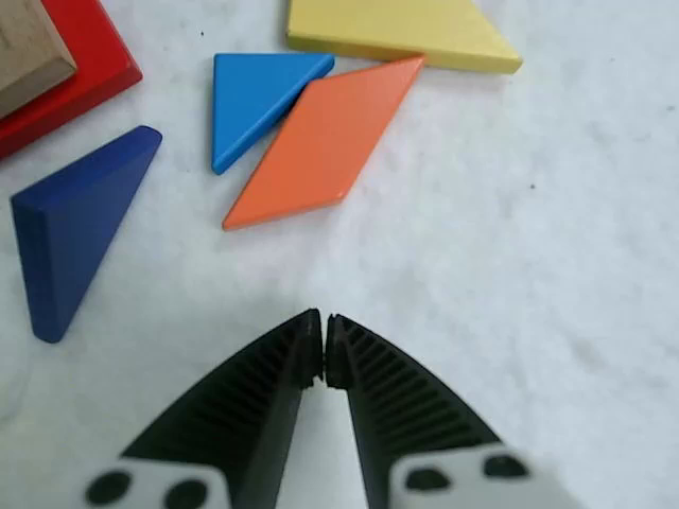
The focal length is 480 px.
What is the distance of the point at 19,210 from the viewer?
10.6 centimetres

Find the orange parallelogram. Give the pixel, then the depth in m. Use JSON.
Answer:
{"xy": [324, 143], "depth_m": 0.132}

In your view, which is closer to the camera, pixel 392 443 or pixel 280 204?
pixel 392 443

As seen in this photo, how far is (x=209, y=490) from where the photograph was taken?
7.0 centimetres

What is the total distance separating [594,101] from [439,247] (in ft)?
0.217

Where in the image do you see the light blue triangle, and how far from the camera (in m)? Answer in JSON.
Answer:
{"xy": [250, 101], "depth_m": 0.134}

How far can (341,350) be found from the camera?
4.44 inches

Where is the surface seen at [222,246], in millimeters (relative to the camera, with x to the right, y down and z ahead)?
(-37, -2, 138)

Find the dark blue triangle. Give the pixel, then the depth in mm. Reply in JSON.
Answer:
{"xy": [74, 227], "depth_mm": 118}

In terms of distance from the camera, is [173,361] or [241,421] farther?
[173,361]

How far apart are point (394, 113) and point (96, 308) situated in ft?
0.328

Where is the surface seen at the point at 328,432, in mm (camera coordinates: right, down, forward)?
(-6, 50, 134)

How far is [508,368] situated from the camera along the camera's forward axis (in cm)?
13.7

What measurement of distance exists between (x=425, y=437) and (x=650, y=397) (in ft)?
0.303

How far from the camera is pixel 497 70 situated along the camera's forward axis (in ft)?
0.470

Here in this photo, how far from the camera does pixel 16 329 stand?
0.134 meters

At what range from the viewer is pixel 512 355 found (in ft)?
0.452

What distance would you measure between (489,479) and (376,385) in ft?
0.106

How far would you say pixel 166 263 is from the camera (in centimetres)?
13.7

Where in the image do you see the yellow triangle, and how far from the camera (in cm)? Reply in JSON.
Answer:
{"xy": [397, 32], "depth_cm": 13.8}
